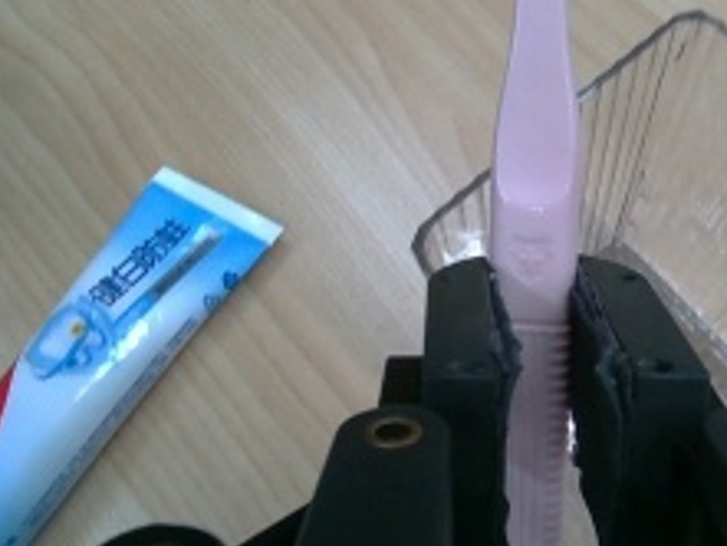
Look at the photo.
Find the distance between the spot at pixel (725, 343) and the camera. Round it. 24 cm
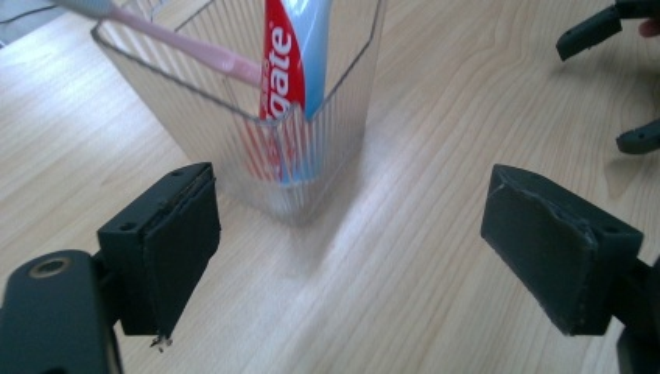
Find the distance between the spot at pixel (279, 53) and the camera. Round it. 16 cm
